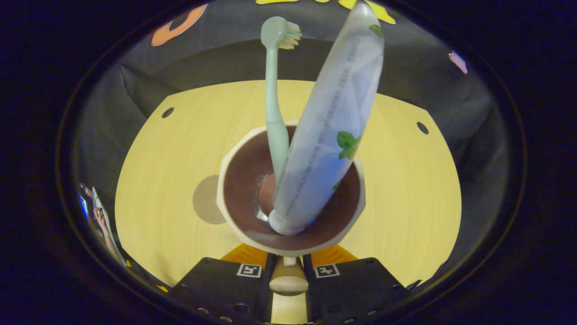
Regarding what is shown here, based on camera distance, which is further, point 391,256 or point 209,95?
point 209,95

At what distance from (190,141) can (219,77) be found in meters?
0.268

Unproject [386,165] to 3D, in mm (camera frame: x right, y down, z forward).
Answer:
(173, -2, 218)

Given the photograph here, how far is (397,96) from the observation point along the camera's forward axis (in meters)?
0.316

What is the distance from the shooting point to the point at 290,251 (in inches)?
2.53

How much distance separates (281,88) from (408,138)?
0.327 meters

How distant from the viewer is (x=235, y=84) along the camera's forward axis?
310 mm

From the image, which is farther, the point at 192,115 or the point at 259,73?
the point at 259,73

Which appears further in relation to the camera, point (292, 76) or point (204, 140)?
point (292, 76)

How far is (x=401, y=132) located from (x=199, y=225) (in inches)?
17.58

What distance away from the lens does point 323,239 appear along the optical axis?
70mm

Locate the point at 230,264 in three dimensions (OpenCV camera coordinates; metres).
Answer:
(-0.037, 0.068, 0.063)

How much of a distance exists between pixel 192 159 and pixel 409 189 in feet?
1.341

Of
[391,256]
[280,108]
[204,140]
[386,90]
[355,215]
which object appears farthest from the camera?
[386,90]

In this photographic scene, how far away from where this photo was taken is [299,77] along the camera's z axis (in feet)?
1.087

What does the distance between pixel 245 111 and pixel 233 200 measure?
0.243 metres

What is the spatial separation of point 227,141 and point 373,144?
26.7cm

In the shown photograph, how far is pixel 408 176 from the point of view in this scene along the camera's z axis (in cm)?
20.8

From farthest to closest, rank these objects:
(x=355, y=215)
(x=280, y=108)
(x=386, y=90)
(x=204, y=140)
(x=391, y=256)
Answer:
(x=386, y=90) → (x=280, y=108) → (x=204, y=140) → (x=391, y=256) → (x=355, y=215)

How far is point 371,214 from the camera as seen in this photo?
0.185m

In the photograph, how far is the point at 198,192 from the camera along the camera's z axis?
0.644 feet

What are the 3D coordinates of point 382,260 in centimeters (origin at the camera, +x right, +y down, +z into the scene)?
(15.2, 17.6, 15.0)

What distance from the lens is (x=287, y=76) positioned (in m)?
0.331
